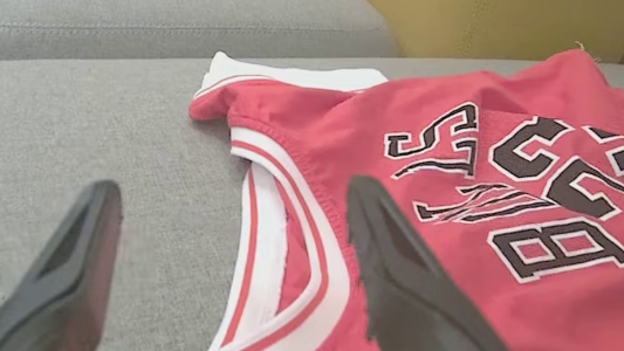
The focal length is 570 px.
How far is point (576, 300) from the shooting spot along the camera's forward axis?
0.26 metres

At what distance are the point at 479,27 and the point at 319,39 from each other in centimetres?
20.3

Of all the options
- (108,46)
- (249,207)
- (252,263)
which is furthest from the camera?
(108,46)

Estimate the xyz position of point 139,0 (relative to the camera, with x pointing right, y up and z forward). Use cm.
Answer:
(-18.8, 19.2, 60.0)

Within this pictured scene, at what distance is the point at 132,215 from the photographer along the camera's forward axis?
265 mm

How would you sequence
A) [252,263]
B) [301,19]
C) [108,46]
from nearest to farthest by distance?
[252,263], [108,46], [301,19]

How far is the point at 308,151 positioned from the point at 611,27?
2.203ft

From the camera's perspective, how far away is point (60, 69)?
402 millimetres

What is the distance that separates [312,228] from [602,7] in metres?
0.66

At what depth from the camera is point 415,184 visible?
0.32m

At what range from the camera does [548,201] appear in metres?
0.30

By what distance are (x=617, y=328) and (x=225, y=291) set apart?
0.16m

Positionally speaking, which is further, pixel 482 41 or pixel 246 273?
pixel 482 41

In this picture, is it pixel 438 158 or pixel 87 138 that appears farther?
pixel 438 158

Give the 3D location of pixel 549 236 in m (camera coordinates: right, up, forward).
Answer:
(0.107, -0.028, 0.280)

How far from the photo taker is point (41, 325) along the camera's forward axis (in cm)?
7.1

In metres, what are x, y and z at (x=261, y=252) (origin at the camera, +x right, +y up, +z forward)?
(-0.023, -0.035, 0.261)

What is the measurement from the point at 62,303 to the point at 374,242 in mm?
46

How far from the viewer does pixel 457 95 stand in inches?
15.36

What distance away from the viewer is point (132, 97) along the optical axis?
0.37 metres

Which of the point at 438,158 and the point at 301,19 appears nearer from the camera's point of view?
the point at 438,158

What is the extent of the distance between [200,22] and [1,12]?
0.21 m

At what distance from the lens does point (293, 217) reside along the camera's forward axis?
0.905 ft
